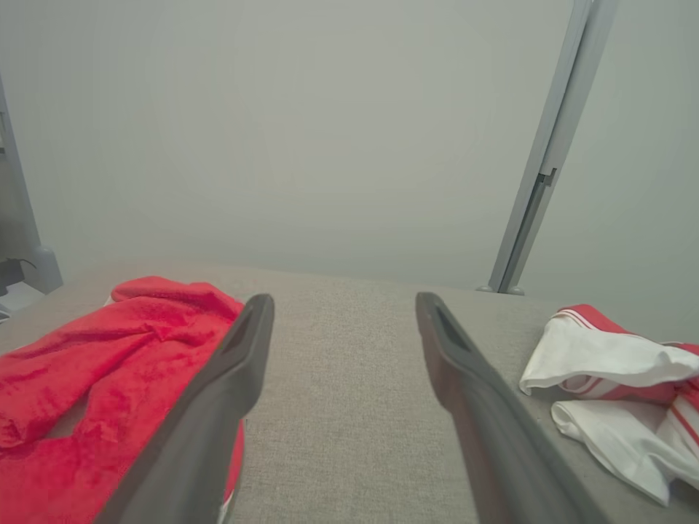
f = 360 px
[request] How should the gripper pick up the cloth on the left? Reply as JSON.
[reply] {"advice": "Pinch a raised fold gently, then lift slowly so the soft fabric doesn't slip or snag."}
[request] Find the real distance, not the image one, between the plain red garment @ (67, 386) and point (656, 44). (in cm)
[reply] approximately 89.8 centimeters
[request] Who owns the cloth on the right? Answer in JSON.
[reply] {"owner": null, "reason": "The photo can't show who owns it."}
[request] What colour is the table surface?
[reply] Greyish beige
